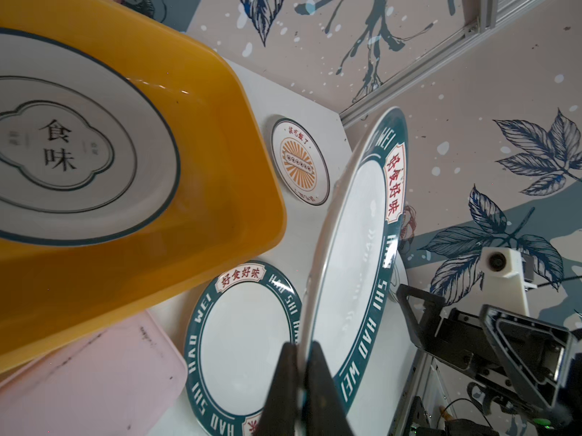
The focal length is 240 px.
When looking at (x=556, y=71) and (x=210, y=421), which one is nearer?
(x=210, y=421)

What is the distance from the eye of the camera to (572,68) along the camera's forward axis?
0.501 meters

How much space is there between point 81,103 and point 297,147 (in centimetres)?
35.8

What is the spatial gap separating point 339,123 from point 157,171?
63.6 centimetres

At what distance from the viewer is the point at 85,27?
0.730 feet

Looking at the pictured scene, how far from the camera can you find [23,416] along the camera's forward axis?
0.493 feet

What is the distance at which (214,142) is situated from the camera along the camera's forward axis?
0.350 metres

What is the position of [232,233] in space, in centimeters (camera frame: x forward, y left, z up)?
(33.1, 7.7, -1.9)

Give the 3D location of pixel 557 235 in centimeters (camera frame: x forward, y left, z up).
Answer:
(54.3, -61.4, -3.7)

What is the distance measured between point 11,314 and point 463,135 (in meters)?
0.843

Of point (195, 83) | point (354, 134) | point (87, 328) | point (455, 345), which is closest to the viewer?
point (87, 328)

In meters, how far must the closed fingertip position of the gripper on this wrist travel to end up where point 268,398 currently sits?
0.028

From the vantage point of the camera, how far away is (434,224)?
0.705 m

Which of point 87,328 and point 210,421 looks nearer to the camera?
point 87,328

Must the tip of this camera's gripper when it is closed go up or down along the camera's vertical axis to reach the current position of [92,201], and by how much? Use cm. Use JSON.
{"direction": "up", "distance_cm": 6.3}

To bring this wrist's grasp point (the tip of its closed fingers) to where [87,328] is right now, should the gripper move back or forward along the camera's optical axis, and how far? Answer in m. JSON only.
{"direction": "forward", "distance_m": 0.054}

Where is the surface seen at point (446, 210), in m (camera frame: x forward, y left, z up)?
(0.681, -0.442, 0.022)

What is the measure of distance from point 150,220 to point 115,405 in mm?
132

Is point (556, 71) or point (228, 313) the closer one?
point (228, 313)

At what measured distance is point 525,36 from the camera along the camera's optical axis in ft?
1.784

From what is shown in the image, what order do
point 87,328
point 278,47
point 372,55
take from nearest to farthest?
point 87,328, point 278,47, point 372,55

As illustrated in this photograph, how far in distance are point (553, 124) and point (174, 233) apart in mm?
792

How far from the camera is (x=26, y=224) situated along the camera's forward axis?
0.583 ft

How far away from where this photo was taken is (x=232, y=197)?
34.7 centimetres

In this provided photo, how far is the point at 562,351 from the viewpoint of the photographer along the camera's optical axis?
7.69 inches

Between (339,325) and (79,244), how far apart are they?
198mm

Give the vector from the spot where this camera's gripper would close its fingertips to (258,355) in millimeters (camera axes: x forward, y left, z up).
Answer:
(210, 42, -108)
